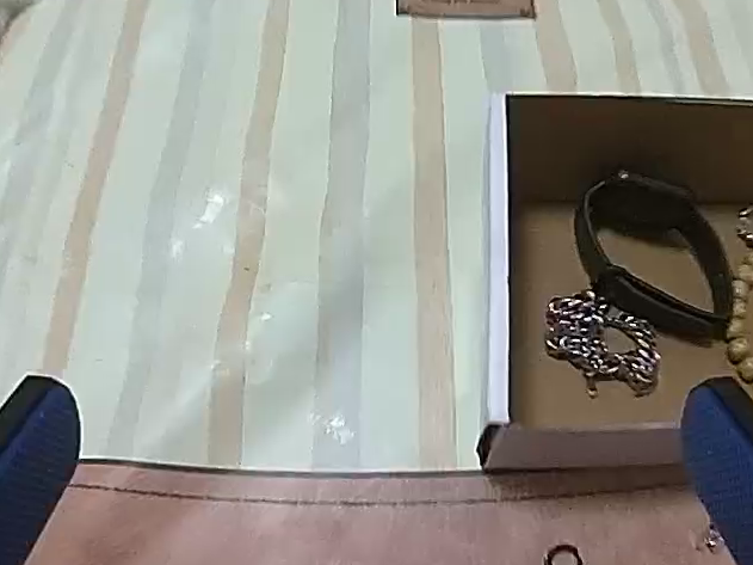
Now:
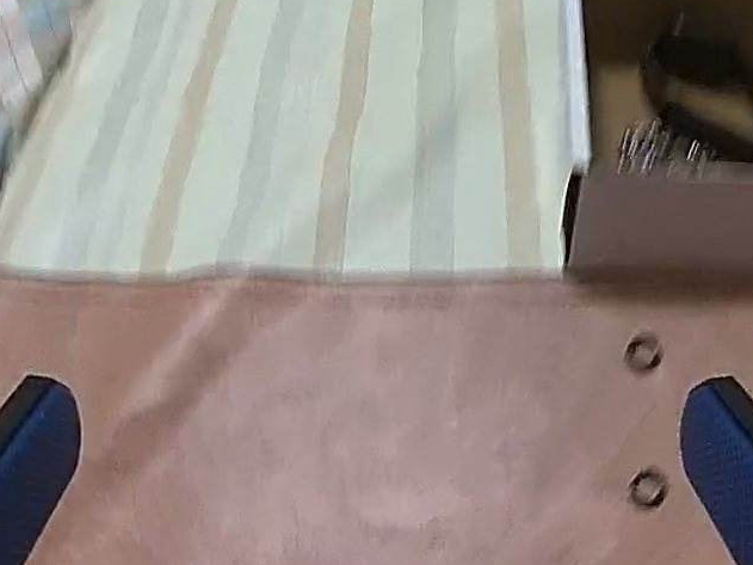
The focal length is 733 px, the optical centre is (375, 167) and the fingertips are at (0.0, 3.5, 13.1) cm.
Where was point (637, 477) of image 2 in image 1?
out of view
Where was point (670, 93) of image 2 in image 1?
[607, 258]
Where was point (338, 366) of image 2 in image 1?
out of view
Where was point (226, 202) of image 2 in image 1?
[114, 374]
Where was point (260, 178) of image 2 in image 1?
[149, 346]
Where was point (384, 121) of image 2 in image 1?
[285, 277]
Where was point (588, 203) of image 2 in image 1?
[504, 442]
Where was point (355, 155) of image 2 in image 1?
[251, 322]
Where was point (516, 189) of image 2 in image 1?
[429, 372]
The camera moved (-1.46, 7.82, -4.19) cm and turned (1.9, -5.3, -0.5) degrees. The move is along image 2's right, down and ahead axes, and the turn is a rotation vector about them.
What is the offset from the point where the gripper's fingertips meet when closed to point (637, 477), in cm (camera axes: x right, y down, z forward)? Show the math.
In image 1: out of view, so can't triangulate
Estimated depth ≈ 23.2 cm
Right of the camera ≈ 9.3 cm
Down from the camera ≈ 11.0 cm
From the fingertips = (right, down, depth) - fingertips = (9.3, 11.0, 23.2) - (0.0, 3.5, 13.1) = (9.3, 7.5, 10.1) cm
If I closed now, would that point be between the fingertips? no
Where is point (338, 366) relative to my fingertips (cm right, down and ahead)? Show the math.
In image 1: out of view, so can't triangulate
Estimated depth ≈ 27.5 cm
Right of the camera ≈ -1.5 cm
Down from the camera ≈ 7.6 cm
From the fingertips = (right, down, depth) - fingertips = (-1.5, 7.6, 27.5) - (0.0, 3.5, 13.1) = (-1.5, 4.1, 14.4) cm
If I closed now, would that point be between the fingertips? no
